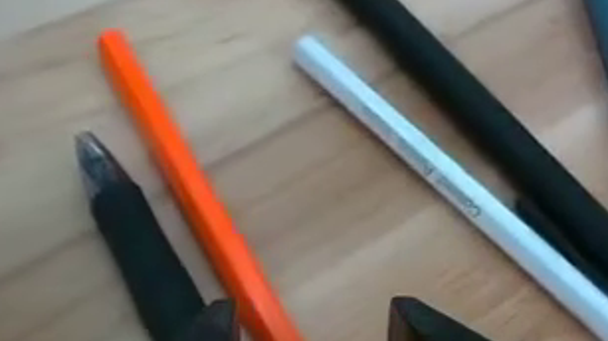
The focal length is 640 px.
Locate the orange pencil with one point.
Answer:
[240,290]

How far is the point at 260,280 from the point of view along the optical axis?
0.124 metres

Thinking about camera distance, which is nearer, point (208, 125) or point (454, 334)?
point (454, 334)

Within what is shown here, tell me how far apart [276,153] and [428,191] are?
0.116 feet

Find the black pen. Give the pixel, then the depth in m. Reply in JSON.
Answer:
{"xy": [462, 112], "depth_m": 0.156}

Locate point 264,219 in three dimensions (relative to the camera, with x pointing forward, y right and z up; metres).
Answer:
(0.136, -0.009, -0.010)

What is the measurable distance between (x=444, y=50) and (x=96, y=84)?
84 millimetres

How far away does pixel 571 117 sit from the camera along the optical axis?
0.167 meters

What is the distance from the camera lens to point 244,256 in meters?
0.125

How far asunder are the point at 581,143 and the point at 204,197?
0.308 ft

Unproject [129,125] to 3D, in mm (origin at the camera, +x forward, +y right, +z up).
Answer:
(143, -39, 10)

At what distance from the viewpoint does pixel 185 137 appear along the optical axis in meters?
0.143

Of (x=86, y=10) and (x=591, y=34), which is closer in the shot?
(x=86, y=10)

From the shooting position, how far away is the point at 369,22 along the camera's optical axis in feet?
0.555

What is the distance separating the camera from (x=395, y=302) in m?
0.106

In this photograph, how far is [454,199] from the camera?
14.5cm

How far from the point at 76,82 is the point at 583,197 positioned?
11.7 centimetres

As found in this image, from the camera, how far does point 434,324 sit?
9.4cm

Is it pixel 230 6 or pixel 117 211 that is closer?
pixel 117 211
